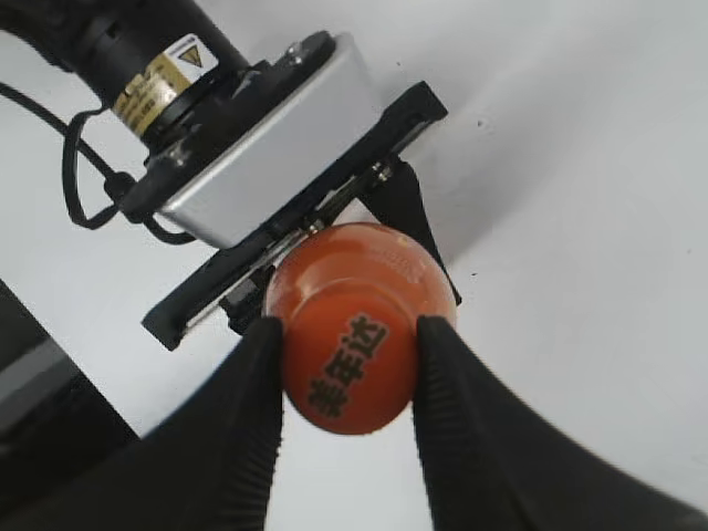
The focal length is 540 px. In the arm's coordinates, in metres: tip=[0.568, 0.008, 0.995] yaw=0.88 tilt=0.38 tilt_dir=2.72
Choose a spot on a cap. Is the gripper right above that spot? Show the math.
Cap: at (349, 354)
Going straight down, the gripper lands at: (351, 360)
Error right in the image ~ 0.001 m
Error up in the image ~ 0.005 m
Image right, in the arm's axes = (cos(yaw), sin(yaw)) = (cos(0.88), sin(0.88)) = (0.637, 0.771)
Image up, in the arm's axes = (-sin(yaw), cos(yaw)) = (-0.771, 0.637)
Move = error right * image right + error up * image up = 0.001 * (0.637, 0.771) + 0.005 * (-0.771, 0.637) = (-0.003, 0.004) m
Goal = tip + move = (0.568, 0.008) + (-0.003, 0.004) = (0.565, 0.012) m
Length of the move = sqrt((-0.003)**2 + 0.004**2) = 0.005 m
Lined up (within 0.02 m)? 0.005 < 0.02, so yes
